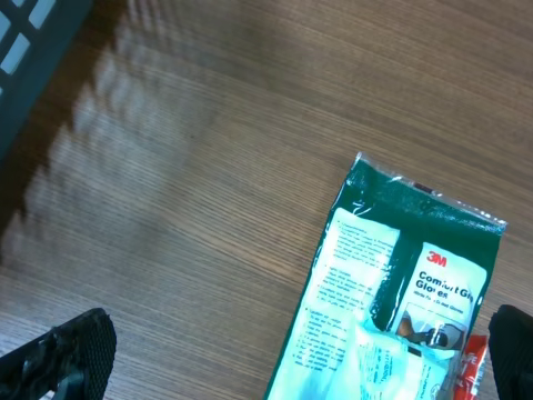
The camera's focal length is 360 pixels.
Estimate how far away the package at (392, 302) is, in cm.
26.8
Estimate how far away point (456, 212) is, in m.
0.287
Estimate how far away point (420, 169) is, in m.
0.299
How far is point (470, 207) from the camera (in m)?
0.295
